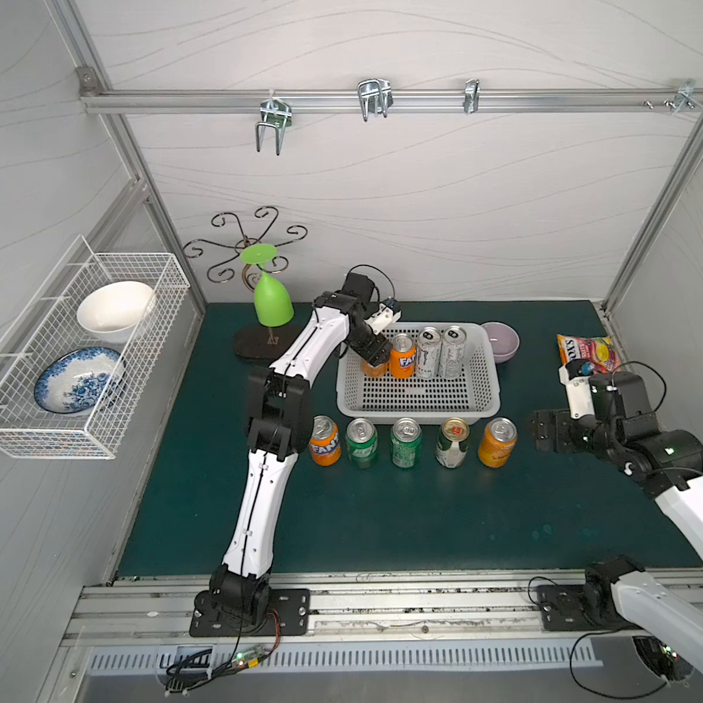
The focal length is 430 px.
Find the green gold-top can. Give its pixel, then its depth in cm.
(451, 450), 86.6 cm
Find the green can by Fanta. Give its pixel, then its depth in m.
(406, 432), 0.863 m
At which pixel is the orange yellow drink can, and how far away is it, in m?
(499, 436), 0.875 m
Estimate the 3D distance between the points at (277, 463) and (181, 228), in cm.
72.2
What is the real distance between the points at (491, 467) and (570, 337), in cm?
43.9
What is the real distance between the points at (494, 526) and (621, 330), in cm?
74.4
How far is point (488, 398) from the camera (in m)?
0.951
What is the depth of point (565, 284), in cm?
123.1
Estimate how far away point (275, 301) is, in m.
0.952
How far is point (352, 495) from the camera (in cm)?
89.0
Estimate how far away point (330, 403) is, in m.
0.917
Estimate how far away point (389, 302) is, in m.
0.955
